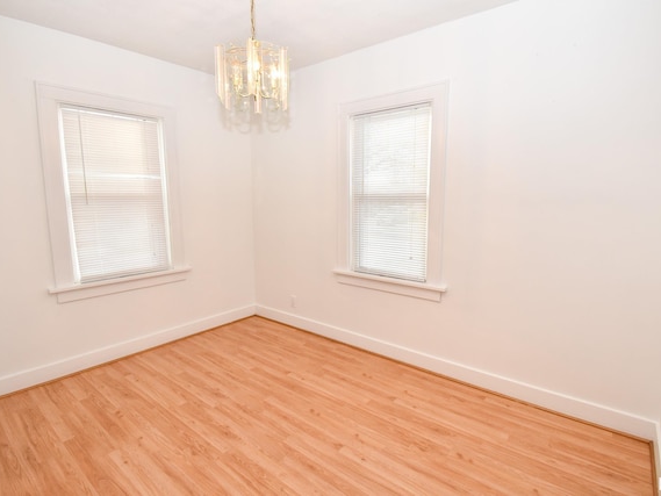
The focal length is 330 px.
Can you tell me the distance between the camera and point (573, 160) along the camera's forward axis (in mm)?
1988

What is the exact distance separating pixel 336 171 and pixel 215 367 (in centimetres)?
205

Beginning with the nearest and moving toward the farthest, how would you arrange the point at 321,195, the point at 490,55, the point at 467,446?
the point at 467,446 < the point at 490,55 < the point at 321,195

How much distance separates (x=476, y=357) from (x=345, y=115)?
232 cm

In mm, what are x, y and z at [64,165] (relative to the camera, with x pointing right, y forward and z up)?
(-2071, 2694, 644)

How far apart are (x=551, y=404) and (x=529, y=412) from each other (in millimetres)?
161

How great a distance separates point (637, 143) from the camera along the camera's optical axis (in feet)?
5.88

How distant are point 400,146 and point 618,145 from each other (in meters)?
1.43

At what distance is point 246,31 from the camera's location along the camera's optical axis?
2.60 metres

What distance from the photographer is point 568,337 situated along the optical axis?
2100 mm

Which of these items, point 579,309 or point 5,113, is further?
point 5,113

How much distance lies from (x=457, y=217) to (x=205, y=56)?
263cm

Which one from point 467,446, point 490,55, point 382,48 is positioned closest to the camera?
point 467,446

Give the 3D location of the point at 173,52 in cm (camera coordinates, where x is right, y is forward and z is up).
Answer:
(-138, 300, 172)

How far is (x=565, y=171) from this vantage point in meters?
2.02

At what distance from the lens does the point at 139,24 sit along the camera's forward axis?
2.52m

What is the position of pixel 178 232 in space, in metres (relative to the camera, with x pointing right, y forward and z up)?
(-1.51, 3.39, 0.15)

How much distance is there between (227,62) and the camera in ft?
6.06

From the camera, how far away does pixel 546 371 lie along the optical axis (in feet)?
7.21

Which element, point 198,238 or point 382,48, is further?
point 198,238

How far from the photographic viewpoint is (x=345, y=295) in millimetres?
3282

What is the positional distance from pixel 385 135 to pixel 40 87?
8.62 ft
